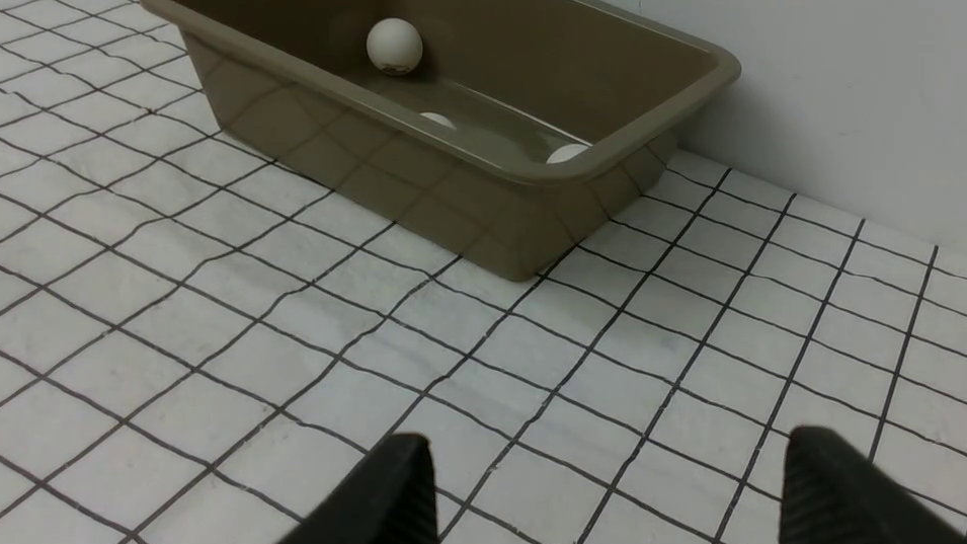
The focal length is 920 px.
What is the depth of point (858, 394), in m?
0.464
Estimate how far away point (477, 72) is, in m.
0.671
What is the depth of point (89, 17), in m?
0.734
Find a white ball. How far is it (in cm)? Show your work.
Position in the image: (393, 44)
Endpoints: (394, 18), (394, 74)
Apparent span = 74 - 18 = 56 px
Real span ≈ 3.9 cm
Depth = focal length * real span / apparent span = 920 * 3.9 / 56 = 64.1 cm
